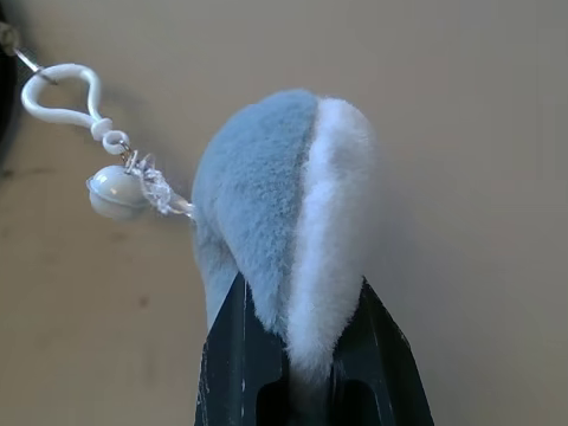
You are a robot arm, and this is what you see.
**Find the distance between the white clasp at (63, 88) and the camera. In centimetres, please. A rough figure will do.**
18cm

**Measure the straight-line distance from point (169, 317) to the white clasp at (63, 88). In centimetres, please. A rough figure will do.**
10cm

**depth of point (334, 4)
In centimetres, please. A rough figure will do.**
22cm

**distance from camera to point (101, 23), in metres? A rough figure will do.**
0.19m

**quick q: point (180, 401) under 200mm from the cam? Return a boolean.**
true

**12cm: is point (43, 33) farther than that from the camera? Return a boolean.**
true

